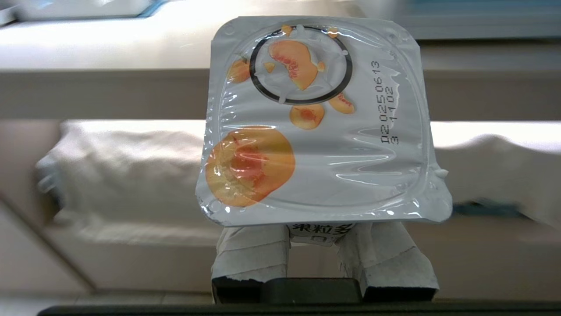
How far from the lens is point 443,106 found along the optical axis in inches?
19.36

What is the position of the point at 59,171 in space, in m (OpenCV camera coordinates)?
(-0.625, 0.038, 0.792)

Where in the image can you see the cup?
(320, 122)

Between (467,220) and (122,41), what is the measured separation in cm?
98.9

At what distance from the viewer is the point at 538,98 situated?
0.47 metres

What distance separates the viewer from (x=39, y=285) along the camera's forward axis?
3.405 feet

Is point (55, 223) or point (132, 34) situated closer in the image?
point (132, 34)

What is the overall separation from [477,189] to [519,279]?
0.42 m

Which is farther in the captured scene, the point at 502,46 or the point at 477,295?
the point at 477,295

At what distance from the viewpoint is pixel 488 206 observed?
0.81 meters

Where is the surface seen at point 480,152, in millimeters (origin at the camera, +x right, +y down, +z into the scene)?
(495, -14, 707)

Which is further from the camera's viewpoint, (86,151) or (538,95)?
(86,151)

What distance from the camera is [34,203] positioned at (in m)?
0.80

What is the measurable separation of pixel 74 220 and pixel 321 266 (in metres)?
0.75

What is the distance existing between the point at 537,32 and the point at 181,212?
888 millimetres

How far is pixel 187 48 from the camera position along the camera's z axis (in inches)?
20.64

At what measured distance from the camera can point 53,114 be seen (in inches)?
21.07

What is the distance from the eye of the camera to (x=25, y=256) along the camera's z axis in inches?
34.94
